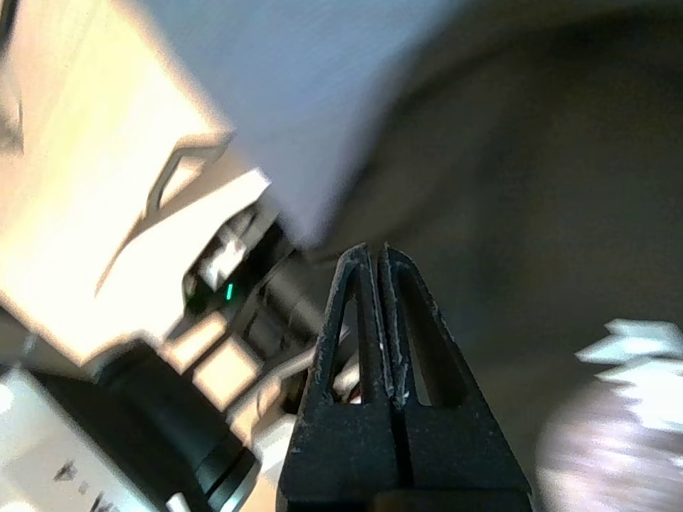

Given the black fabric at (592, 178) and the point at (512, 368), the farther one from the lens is the point at (512, 368).
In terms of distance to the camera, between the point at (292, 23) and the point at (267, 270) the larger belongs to the point at (267, 270).
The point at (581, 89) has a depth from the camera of 12.0 centimeters.
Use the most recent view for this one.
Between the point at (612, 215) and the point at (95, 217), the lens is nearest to the point at (612, 215).
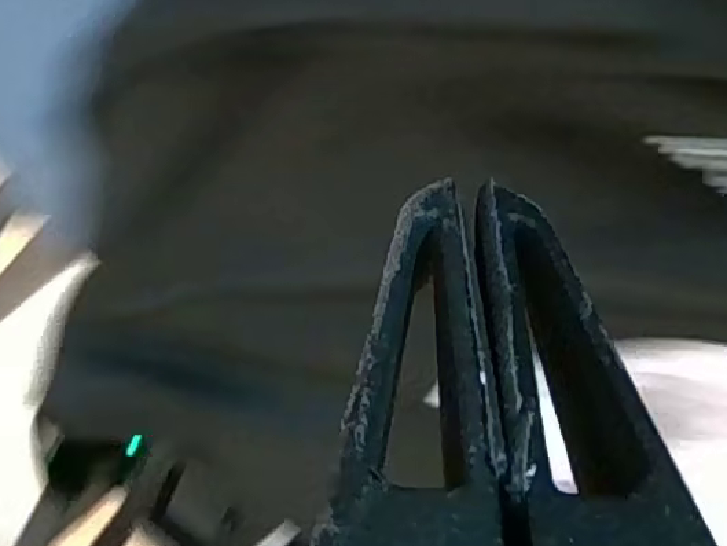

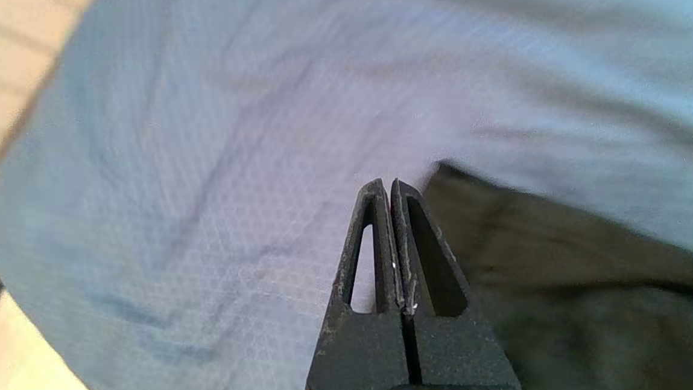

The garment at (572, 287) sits 17.2 centimeters from the camera.
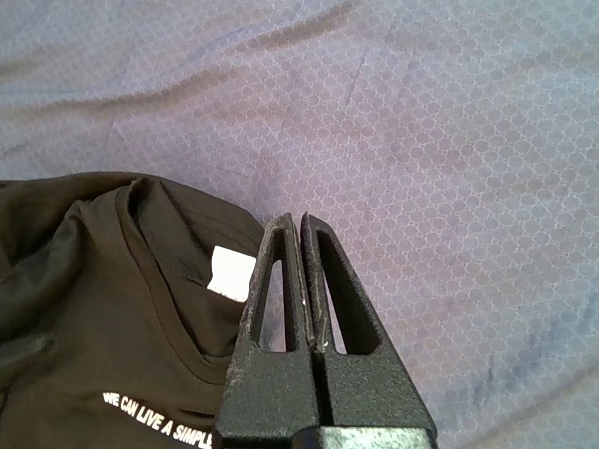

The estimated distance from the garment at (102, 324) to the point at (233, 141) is 14.7 centimeters.
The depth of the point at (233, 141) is 27.4 centimeters.
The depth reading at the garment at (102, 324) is 24.1 centimeters.
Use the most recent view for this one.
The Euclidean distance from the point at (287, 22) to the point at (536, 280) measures 22.1 centimeters.
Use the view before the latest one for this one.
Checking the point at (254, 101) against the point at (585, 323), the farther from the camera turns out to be the point at (254, 101).
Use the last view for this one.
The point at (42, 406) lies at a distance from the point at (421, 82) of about 31.7 centimeters.
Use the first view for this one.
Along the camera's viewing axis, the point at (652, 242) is 12.6 centimeters out.
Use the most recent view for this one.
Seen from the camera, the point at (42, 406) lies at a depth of 24.6 centimeters.
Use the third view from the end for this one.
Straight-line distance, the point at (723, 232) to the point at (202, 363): 11.7 centimeters.
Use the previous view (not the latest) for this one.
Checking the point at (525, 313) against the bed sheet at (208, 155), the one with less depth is the point at (525, 313).
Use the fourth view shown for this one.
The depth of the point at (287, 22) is 26.9 centimeters.
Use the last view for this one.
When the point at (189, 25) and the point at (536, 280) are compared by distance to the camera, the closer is the point at (536, 280).
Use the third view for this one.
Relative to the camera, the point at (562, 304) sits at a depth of 17.1 centimeters.
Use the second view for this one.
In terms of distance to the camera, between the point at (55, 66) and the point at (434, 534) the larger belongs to the point at (55, 66).
